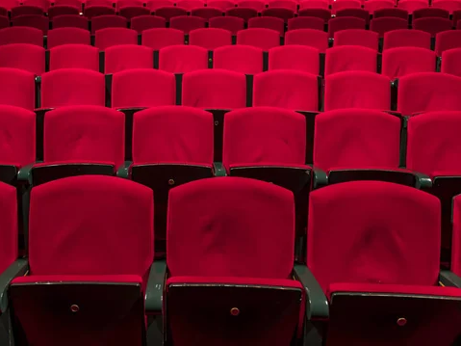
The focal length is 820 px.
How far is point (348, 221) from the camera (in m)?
3.089
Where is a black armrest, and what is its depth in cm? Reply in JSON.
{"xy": [2, 285], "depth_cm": 278.8}
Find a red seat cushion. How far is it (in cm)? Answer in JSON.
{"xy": [234, 281], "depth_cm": 268.9}
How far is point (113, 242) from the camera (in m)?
3.131
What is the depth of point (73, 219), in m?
3.123
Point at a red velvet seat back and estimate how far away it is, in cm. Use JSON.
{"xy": [373, 234], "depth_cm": 309.1}
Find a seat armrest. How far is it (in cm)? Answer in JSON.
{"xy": [312, 294], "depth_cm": 274.8}
